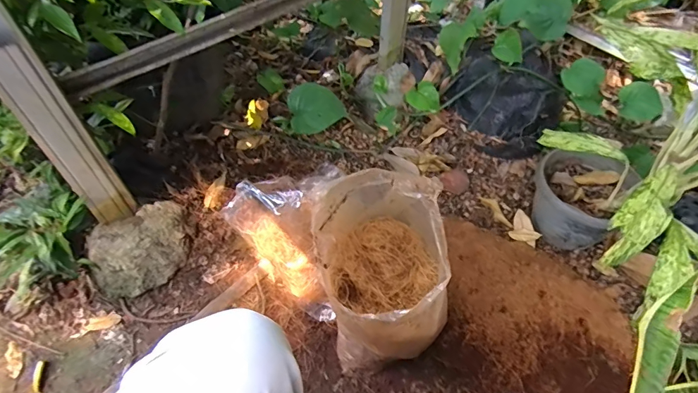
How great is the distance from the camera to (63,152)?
0.742 m

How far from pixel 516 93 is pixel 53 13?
3.392 feet

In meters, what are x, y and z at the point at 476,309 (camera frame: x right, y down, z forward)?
(0.265, 0.234, 0.836)

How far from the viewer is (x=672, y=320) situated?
46.9cm

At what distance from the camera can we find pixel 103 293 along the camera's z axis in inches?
33.77

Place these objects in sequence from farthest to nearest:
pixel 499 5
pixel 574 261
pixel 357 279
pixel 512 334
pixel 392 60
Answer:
pixel 499 5 > pixel 392 60 > pixel 574 261 > pixel 512 334 > pixel 357 279

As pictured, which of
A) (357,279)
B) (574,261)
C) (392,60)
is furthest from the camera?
(392,60)

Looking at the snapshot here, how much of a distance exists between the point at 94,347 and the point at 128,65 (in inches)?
21.50

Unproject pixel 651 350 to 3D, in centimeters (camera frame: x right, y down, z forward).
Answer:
(33.0, 16.8, 43.5)

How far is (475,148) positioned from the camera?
3.781 ft

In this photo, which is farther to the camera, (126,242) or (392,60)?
(392,60)

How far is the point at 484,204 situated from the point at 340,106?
0.465m

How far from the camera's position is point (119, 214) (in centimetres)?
85.5

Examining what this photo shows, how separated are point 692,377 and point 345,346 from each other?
2.289 feet

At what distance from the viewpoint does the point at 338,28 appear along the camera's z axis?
4.938 feet

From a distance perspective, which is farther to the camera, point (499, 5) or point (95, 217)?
point (499, 5)

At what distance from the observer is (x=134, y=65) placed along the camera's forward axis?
0.757 metres

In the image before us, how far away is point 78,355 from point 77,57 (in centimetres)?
57.3

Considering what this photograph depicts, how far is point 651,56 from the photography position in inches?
23.31

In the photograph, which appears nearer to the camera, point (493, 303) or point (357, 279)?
point (357, 279)

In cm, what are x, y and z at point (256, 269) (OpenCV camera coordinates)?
(-21.3, 17.0, 94.6)

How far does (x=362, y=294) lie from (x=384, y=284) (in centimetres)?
4.8

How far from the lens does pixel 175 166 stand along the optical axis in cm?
105.9
